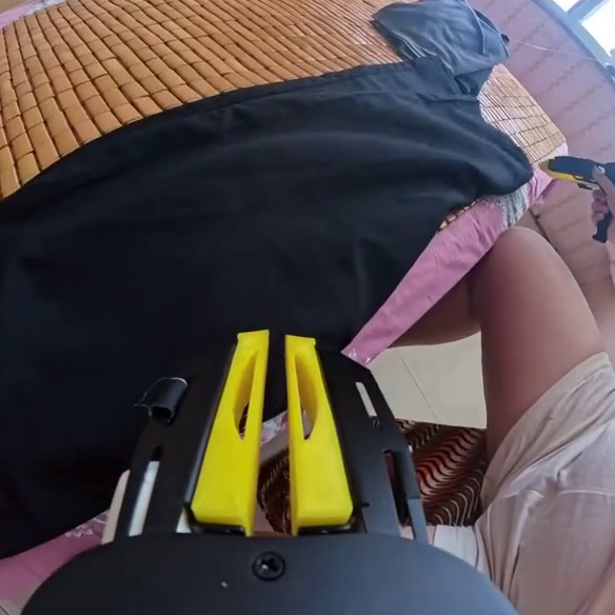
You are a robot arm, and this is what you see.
Q1. What's the distance from my viewpoint to pixel [222, 244]? Give it in centimetres. Leave out the unit.
A1. 22

Q2. Which is the closer of the two, pixel [306, 83] or pixel [222, 116]?
A2. pixel [222, 116]

Q3. What's the range from the camera to pixel [437, 171]? Give it in centimetres. Leave out the unit.
A3. 36

Q4. I'd like the distance from the camera to pixel [301, 73]. Give it in centimetres. Leave out the unit.
A4. 37

Q5. Of pixel [501, 186] and pixel [427, 191], which sits deeper in the scene?
A5. pixel [501, 186]

